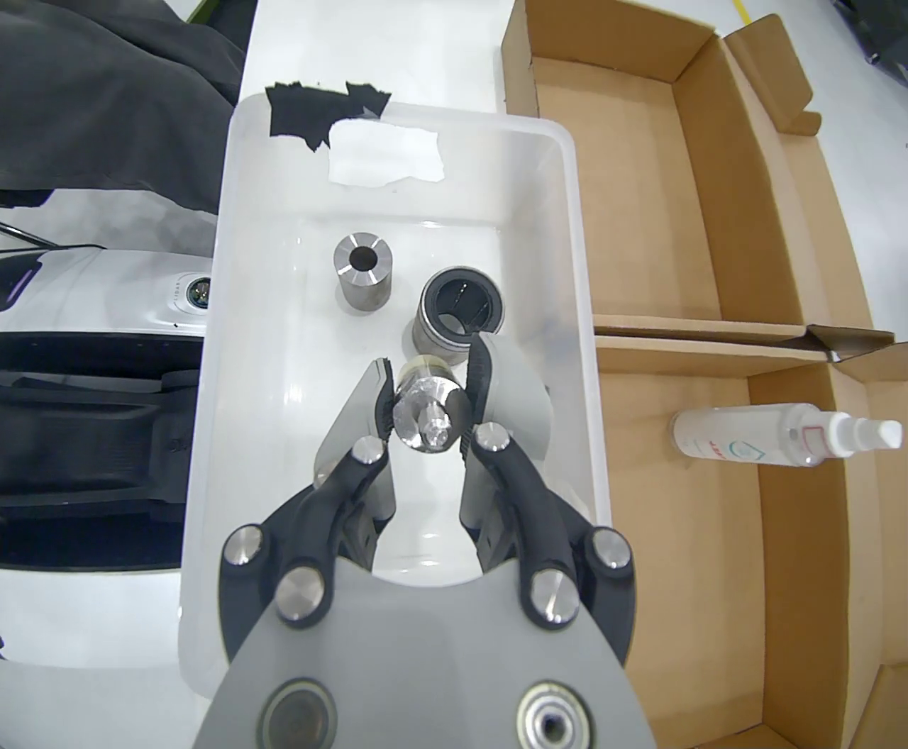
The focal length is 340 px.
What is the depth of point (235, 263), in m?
0.167
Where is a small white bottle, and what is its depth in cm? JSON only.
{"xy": [777, 433], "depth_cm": 19.5}
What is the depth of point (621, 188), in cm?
32.1
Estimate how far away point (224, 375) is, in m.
0.157
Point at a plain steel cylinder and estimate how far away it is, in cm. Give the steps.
Location: (364, 258)
Endpoints: (336, 272), (391, 272)
Span in pixels = 391 − 336 = 55 px
Physical span ≈ 3.5 cm
Distance = focal length × physical span ÷ span in pixels = 340 × 3.5 ÷ 55 = 21.6 cm
